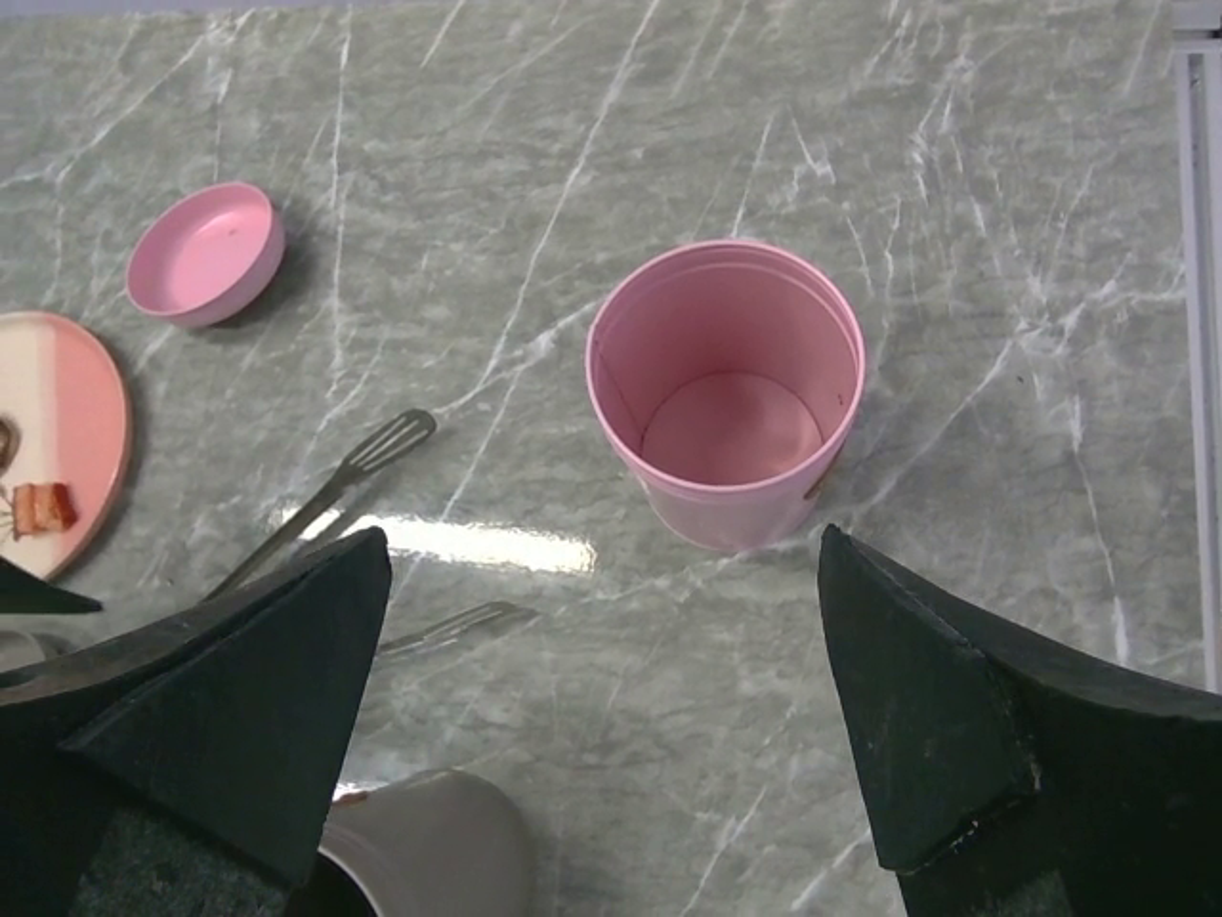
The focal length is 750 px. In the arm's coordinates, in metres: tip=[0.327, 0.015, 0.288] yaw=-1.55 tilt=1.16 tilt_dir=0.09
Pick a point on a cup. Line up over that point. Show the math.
Cup: pixel (726, 383)
Spot straight below the gripper: (709, 625)
Error right in the image: about 0.015 m
Error up in the image: about 0.138 m
Image right, in the arm's axes = (cos(yaw), sin(yaw)) = (cos(-1.55), sin(-1.55)) = (0.021, -1.000)
Image up, in the arm's axes = (-sin(yaw), cos(yaw)) = (1.000, 0.021)
Move = error right * image right + error up * image up = 0.015 * (0.021, -1.000) + 0.138 * (1.000, 0.021) = (0.138, -0.012) m
Target = tip + move = (0.327, 0.015) + (0.138, -0.012) = (0.465, 0.003) m
Distance to move = sqrt(0.138^2 + (-0.012)^2) = 0.139 m
Lined up to begin with (within 0.02 m)? 0.139 >= 0.02, so no
